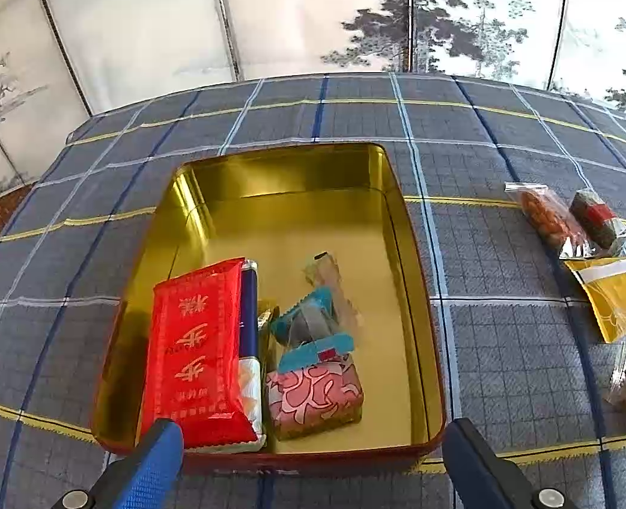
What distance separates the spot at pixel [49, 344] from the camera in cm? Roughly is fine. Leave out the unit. 25
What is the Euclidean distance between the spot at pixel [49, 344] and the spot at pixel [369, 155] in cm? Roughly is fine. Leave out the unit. 31
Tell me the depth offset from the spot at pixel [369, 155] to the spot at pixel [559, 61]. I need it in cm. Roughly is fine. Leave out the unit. 58
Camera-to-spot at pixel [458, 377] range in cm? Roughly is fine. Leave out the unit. 20
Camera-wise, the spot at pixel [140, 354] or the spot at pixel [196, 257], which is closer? spot at pixel [140, 354]
